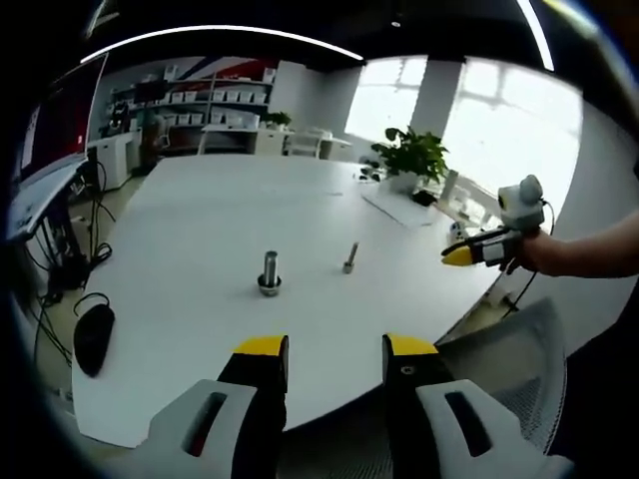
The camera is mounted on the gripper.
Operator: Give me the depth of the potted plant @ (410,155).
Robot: Roughly 0.928 meters
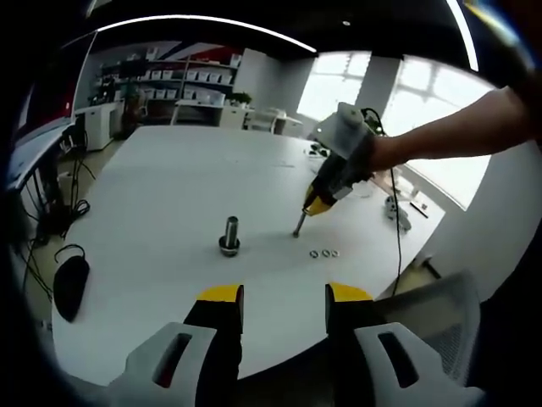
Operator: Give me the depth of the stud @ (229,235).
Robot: Roughly 0.265 meters
